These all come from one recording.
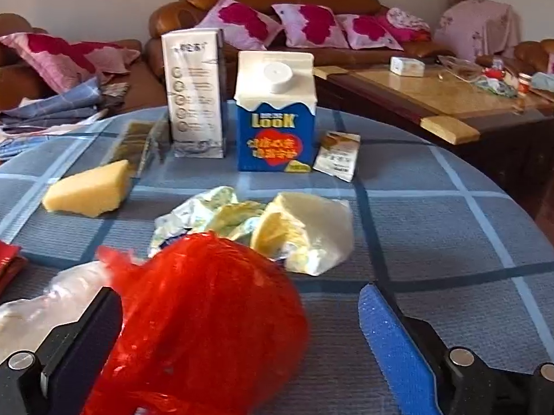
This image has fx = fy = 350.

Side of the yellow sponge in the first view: left.
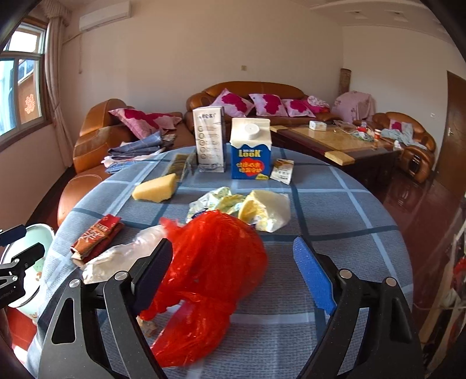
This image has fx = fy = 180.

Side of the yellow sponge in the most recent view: left.
